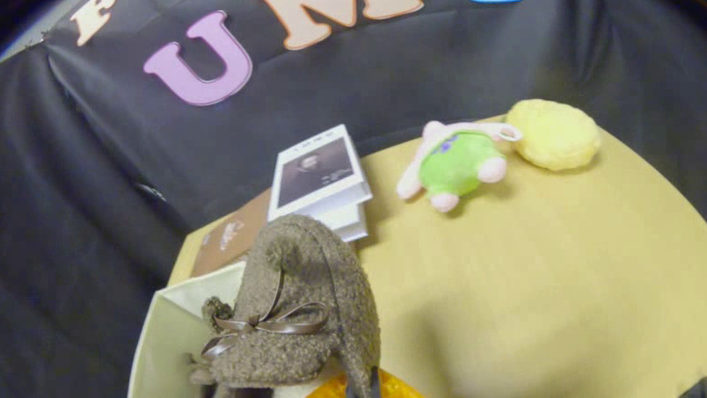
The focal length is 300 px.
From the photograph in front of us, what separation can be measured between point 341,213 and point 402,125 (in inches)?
18.66

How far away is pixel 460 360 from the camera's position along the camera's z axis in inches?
10.92

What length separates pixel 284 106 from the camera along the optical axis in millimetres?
785

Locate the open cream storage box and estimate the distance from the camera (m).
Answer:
[160, 358], 0.278 m

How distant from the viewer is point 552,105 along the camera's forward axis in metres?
0.427

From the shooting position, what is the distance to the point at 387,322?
14.16 inches

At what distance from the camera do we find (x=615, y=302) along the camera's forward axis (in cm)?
23.4

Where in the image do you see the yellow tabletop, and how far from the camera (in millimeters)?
(551, 313), 270 millimeters

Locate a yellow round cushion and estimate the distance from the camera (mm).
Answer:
(554,135), 394 mm

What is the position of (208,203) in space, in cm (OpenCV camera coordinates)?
(-52.7, -0.6, 100.4)

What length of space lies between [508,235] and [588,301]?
6.19 inches

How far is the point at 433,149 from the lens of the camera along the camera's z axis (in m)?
0.450

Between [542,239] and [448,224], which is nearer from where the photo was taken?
[542,239]

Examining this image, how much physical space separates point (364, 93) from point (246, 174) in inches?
18.44

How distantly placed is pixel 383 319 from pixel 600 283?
0.980 feet

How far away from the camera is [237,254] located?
496 mm

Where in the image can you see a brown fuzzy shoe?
[302, 313]

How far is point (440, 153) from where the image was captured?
0.435 meters

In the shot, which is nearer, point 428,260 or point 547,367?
point 547,367

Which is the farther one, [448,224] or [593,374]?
[448,224]

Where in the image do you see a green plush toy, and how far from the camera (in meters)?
[456, 162], 0.417 meters

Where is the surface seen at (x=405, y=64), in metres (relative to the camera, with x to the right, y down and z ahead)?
(0.125, -0.406, 0.692)
